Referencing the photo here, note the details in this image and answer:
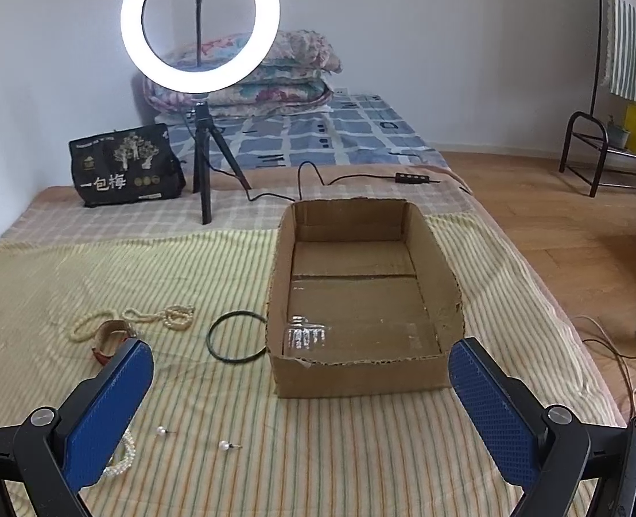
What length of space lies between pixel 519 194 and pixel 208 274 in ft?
4.729

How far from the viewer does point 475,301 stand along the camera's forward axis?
389 millimetres

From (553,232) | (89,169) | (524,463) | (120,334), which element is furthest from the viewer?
(553,232)

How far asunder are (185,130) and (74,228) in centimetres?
69.6

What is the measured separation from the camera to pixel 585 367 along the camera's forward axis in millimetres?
299

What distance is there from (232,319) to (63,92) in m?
0.851

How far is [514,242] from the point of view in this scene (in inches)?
42.58

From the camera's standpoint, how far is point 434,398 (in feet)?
0.952

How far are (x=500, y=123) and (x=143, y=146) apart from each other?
72.86 inches

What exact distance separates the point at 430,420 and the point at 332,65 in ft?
3.941

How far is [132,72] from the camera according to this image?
107.8cm

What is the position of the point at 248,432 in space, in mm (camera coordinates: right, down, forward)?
(-57, 148, 270)

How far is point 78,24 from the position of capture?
68.6 cm

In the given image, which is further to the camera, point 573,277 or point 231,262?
point 573,277

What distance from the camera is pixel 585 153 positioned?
167.6 centimetres

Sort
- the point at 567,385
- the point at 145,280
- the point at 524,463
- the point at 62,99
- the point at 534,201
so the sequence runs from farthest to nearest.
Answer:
the point at 534,201, the point at 62,99, the point at 145,280, the point at 567,385, the point at 524,463

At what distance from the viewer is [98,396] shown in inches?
2.72

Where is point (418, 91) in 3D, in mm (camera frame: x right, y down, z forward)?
(527, -854, 1629)

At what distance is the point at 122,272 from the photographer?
1.460 ft

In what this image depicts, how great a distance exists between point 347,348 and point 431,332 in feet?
0.291

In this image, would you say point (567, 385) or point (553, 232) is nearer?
point (567, 385)

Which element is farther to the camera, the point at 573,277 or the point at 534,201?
the point at 534,201

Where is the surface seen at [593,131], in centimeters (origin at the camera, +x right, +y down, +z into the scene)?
(158.6, -68.5, 146.7)
